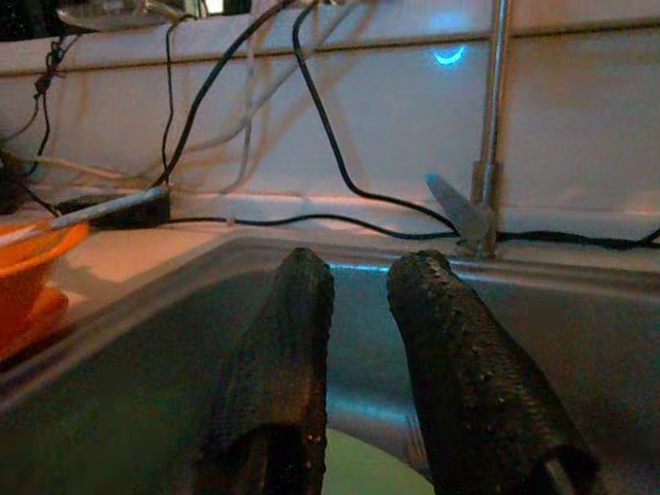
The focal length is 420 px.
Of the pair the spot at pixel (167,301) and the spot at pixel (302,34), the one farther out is the spot at pixel (302,34).
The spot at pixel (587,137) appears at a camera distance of 14.9 inches.
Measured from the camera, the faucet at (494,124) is 13.9 inches away.
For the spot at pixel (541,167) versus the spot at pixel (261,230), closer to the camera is the spot at pixel (541,167).
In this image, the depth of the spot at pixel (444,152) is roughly 16.3 inches.
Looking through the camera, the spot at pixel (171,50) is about 18.5 inches away.
